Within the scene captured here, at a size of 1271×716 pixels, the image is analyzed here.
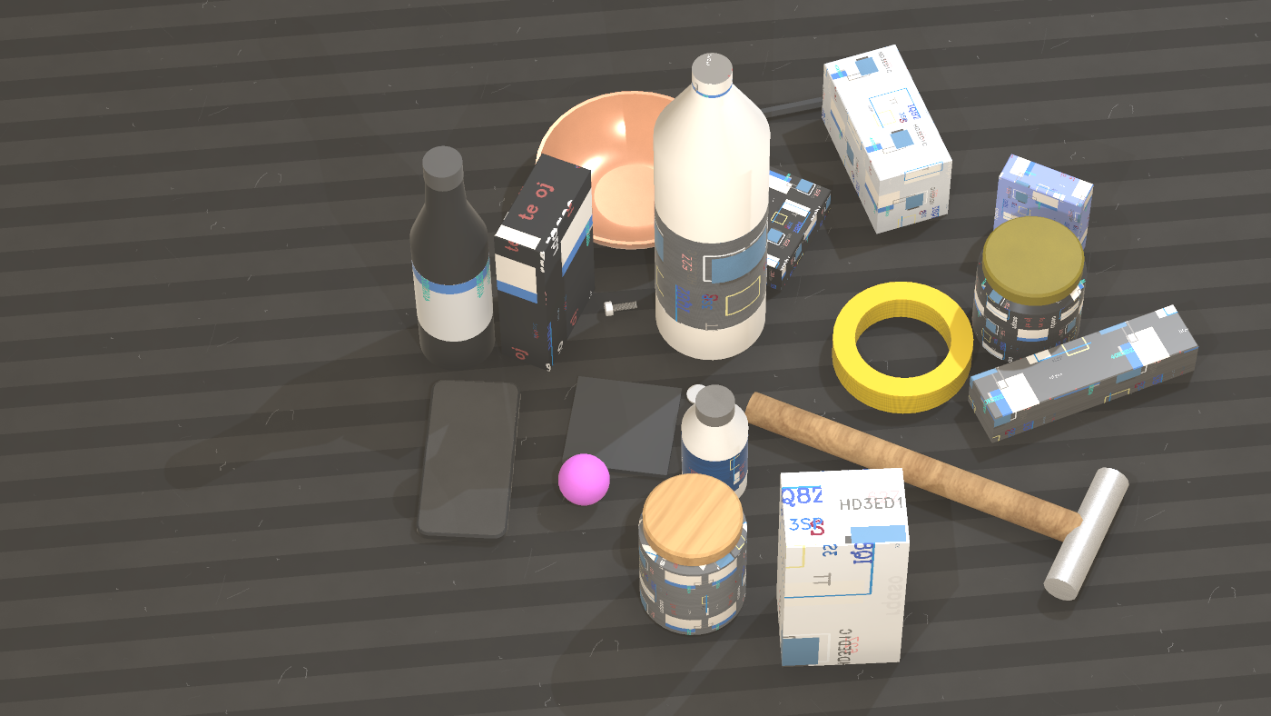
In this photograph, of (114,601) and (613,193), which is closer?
(114,601)

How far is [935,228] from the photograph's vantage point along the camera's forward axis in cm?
319.0

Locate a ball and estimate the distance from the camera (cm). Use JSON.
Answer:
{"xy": [584, 479], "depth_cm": 301.1}

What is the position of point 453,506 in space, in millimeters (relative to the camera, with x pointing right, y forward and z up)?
(-140, 3033, -115)

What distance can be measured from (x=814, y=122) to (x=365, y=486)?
1.659 feet

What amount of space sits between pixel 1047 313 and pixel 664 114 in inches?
13.68

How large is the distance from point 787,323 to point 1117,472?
298 millimetres

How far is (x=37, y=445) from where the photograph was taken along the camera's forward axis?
121.24 inches

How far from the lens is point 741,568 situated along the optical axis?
2.931 meters

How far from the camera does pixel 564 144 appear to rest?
10.541 feet

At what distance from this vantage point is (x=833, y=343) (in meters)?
3.097

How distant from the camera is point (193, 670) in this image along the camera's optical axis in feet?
9.715

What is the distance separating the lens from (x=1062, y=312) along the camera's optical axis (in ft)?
10.026

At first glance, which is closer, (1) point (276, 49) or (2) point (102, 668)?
(2) point (102, 668)

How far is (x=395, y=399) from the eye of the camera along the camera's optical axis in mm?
3101

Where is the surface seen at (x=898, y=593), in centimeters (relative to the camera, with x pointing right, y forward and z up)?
(19.2, 287.6, -17.2)

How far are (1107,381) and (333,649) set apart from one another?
0.636m

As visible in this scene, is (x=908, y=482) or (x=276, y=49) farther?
(x=276, y=49)
